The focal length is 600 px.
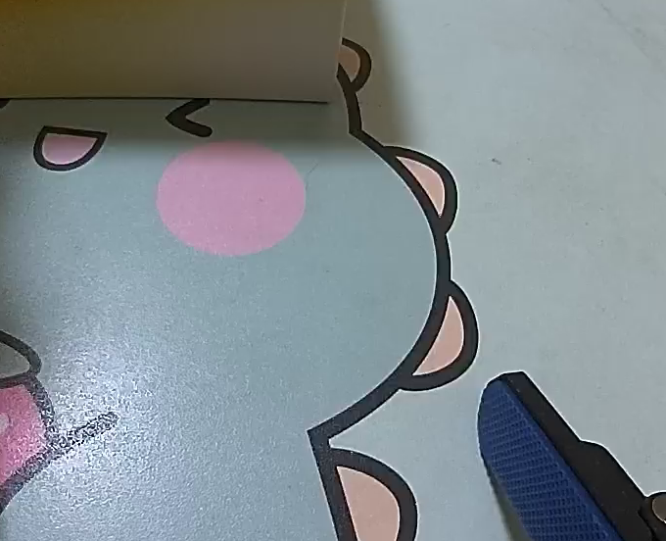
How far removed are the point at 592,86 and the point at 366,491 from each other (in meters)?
0.15

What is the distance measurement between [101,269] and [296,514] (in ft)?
0.20

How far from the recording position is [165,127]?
143 millimetres

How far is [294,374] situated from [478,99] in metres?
0.10

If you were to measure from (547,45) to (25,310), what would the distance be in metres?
0.18

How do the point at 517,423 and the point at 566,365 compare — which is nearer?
the point at 517,423

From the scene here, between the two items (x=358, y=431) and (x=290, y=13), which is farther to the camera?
(x=290, y=13)

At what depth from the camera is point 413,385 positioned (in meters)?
0.12

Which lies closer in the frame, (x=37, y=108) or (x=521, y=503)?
(x=521, y=503)

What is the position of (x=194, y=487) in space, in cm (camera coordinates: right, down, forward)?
(-2.3, 3.8, 9.8)

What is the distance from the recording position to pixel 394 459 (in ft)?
0.35

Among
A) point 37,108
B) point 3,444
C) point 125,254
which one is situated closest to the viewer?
point 3,444

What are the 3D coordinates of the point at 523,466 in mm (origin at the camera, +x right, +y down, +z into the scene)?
(33, 33, 95)

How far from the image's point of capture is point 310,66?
14.7cm

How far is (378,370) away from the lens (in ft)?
0.38

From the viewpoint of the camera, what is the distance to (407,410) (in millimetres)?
113

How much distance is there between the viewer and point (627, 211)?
0.499 feet

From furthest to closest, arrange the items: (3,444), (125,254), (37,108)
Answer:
(37,108)
(125,254)
(3,444)

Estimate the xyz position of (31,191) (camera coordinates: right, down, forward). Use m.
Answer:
(-0.069, -0.017, 0.126)

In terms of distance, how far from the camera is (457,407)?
0.11 metres

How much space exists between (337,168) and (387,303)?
0.04m

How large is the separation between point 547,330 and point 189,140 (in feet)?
0.31

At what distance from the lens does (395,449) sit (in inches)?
4.25
